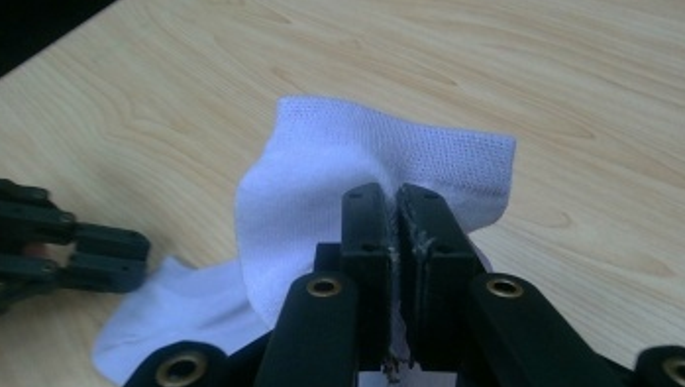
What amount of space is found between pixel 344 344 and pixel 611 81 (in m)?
0.304

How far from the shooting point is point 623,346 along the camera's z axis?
0.194 meters

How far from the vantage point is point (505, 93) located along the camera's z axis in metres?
0.296

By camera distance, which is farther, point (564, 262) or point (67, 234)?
point (67, 234)

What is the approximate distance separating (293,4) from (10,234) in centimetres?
30.6

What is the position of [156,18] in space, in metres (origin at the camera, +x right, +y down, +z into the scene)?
(-0.199, -0.187, 0.459)

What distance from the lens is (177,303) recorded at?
0.247 m

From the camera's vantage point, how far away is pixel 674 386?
52mm

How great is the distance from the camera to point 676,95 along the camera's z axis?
266mm

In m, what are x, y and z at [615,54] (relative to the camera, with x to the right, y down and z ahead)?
(0.191, -0.097, 0.296)

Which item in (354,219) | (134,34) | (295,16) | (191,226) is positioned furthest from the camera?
(134,34)

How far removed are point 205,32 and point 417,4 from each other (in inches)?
8.09

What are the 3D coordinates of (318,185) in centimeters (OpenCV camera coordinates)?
(-0.5, -0.2, 9.8)

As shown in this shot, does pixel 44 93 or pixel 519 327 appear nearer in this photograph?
pixel 519 327

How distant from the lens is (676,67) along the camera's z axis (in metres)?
0.278

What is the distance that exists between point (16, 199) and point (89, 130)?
14.8cm

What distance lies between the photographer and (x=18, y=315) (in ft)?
0.901

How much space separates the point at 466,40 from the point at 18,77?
44.9 cm

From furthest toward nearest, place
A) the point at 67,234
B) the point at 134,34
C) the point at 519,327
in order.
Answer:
the point at 134,34 → the point at 67,234 → the point at 519,327

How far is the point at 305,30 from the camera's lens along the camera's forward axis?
38.7cm

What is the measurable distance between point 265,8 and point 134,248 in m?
0.279

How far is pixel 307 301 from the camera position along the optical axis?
6.7 centimetres

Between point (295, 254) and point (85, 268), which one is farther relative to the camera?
point (85, 268)
